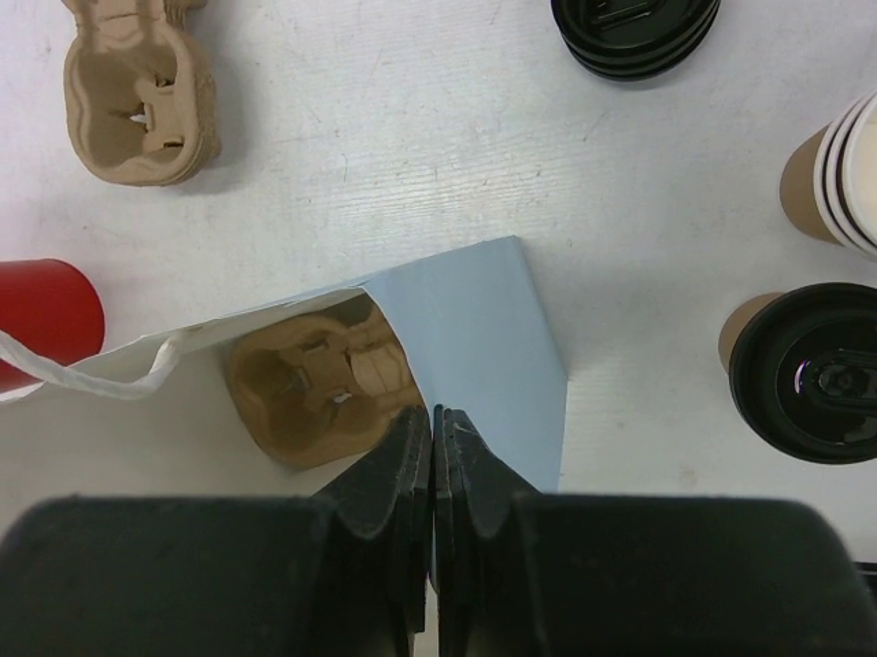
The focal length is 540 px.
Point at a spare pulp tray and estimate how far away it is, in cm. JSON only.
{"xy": [137, 89], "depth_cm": 40.4}
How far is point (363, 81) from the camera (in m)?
0.381
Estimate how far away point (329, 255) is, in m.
0.407
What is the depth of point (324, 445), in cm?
39.5
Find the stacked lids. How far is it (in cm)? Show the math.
Pixel: (637, 34)
Opposite edges: (565, 40), (702, 40)
Size in pixels = 702 - 565 = 137 px
Actual size ~ 7.5 cm
Distance from the camera = focal length * actual size / size in pixels = 540 * 7.5 / 137 = 29.6 cm
